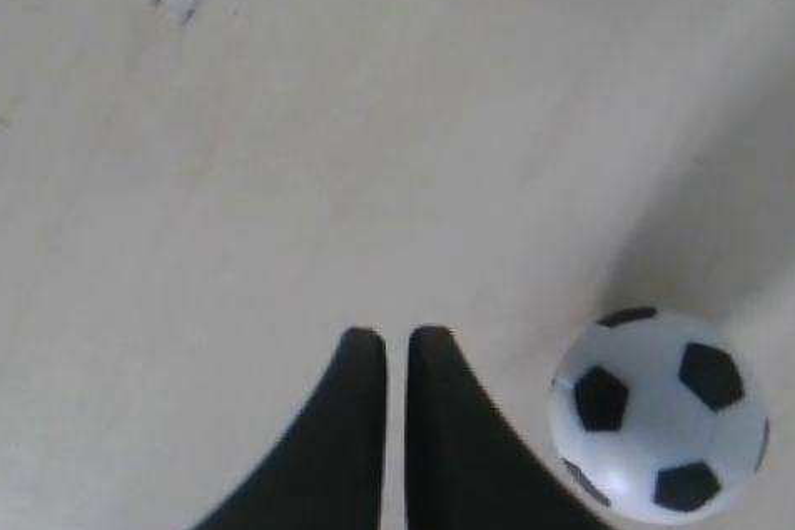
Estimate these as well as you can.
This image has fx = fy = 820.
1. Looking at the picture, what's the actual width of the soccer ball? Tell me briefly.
The width of the soccer ball is 32 millimetres.
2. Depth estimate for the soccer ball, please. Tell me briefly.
The soccer ball is at a depth of 127 millimetres.
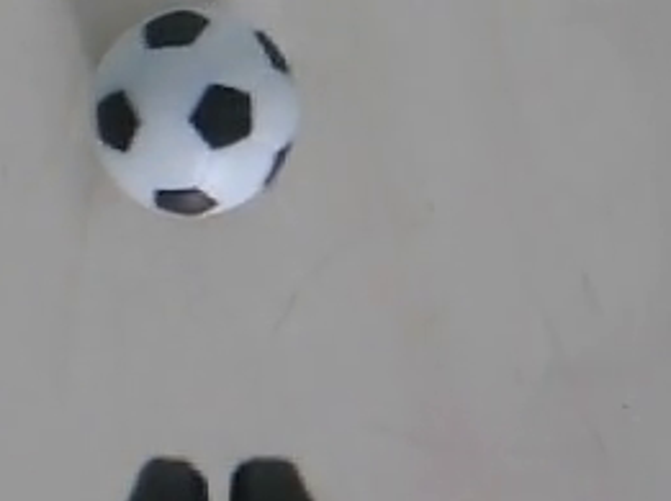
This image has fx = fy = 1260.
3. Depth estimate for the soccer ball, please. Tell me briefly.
The soccer ball is at a depth of 197 millimetres.
